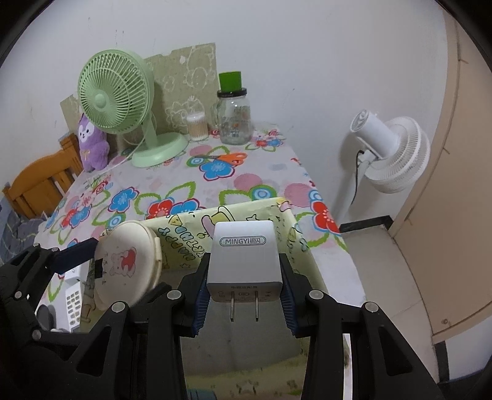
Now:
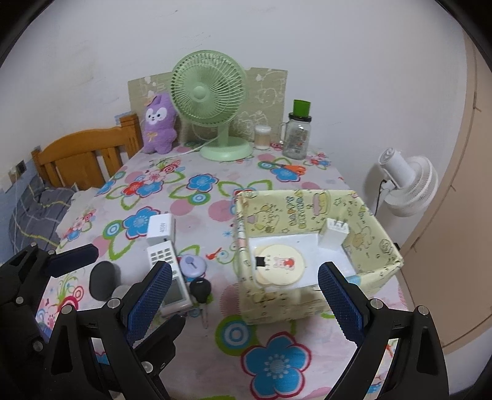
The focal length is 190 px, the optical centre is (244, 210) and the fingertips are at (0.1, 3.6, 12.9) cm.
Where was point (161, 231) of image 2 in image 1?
[73, 272]
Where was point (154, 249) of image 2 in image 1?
[69, 292]
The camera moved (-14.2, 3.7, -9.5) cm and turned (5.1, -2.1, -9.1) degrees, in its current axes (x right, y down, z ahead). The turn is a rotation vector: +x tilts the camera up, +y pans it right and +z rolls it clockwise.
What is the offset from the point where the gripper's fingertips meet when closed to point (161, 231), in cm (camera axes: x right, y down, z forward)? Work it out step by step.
In image 1: (73, 272)
Lens distortion: too large to triangulate
Depth ≈ 29.7 cm
Right of the camera ≈ -14.0 cm
Down from the camera ≈ 3.5 cm
From the fingertips = (right, down, depth) − fingertips = (-14.0, 3.5, 29.7) − (0.1, 3.6, 12.9) = (-14.1, -0.1, 16.8) cm
Between the fingers? no
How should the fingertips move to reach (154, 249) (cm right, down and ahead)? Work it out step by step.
In image 1: (69, 292)
Lens distortion: too large to triangulate
Depth ≈ 27.5 cm
Right of the camera ≈ -14.3 cm
Down from the camera ≈ 6.2 cm
From the fingertips = (right, down, depth) − fingertips = (-14.3, 6.2, 27.5) − (0.1, 3.6, 12.9) = (-14.4, 2.6, 14.6) cm
Between the fingers? no
